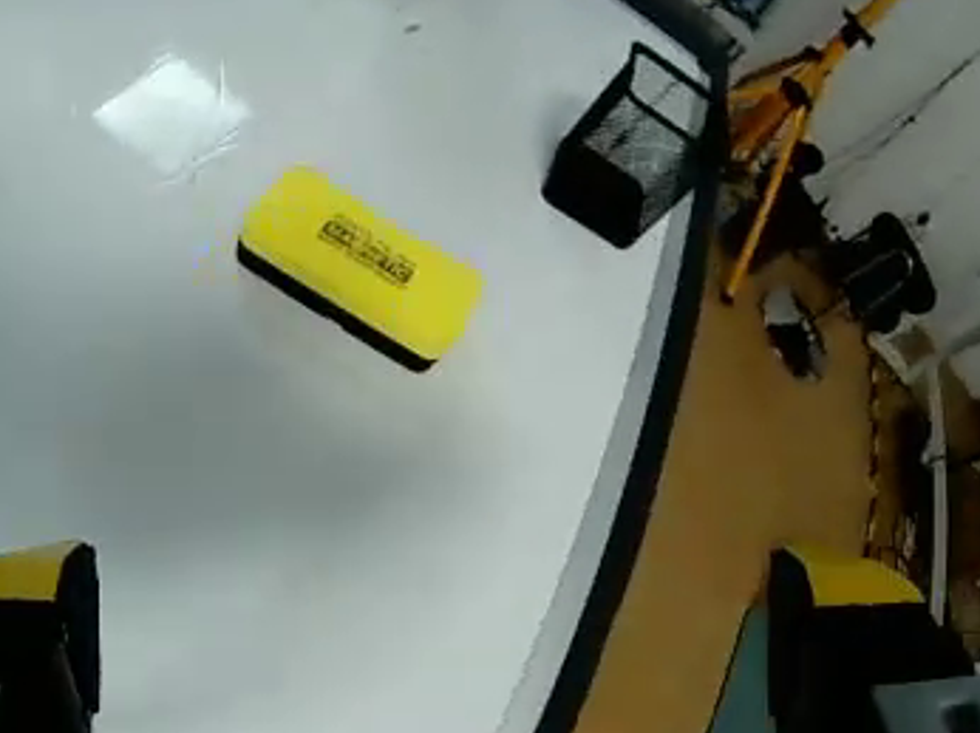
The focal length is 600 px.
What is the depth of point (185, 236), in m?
0.265
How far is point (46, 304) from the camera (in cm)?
22.1
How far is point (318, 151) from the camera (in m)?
0.322
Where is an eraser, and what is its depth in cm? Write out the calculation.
Position in the image: (358, 267)
Opposite edges: (254, 203), (464, 332)
Size in pixels = √((464 − 254)² + (332 − 203)²) = 246 px
Actual size ≈ 11.1 cm
Distance from the camera = focal length × actual size ÷ size in pixels = 600 × 11.1 ÷ 246 = 27.1 cm
